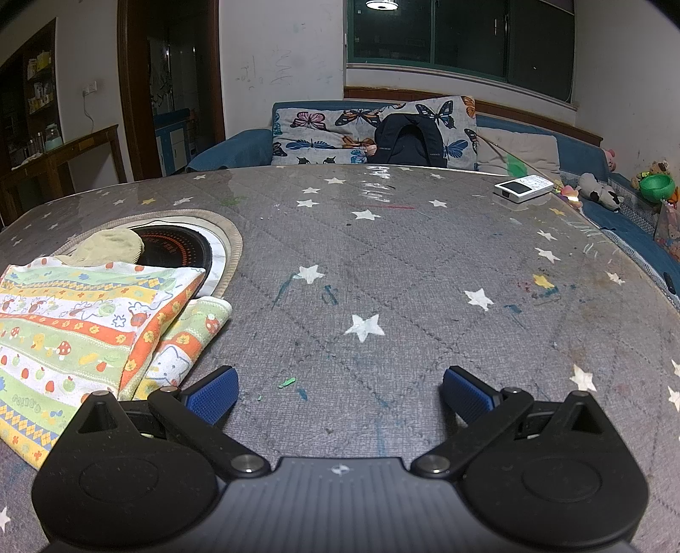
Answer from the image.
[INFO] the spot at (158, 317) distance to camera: 17.7 cm
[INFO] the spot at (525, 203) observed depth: 38.8 cm
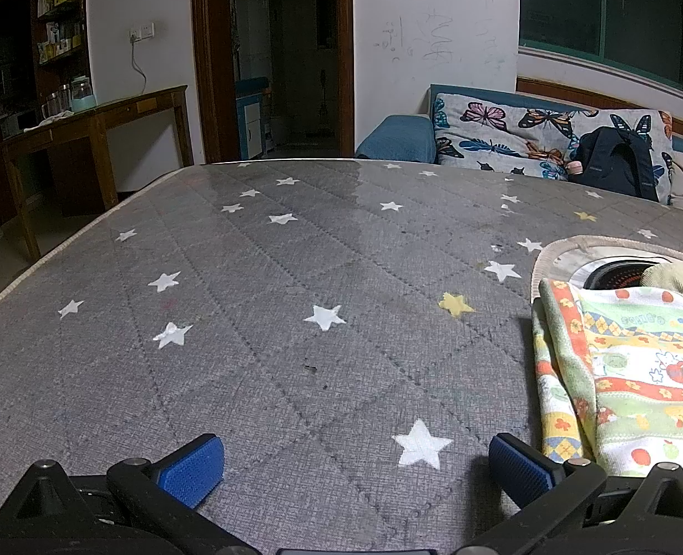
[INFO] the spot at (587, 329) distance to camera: 18.7 cm
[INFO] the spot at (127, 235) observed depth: 36.8 cm
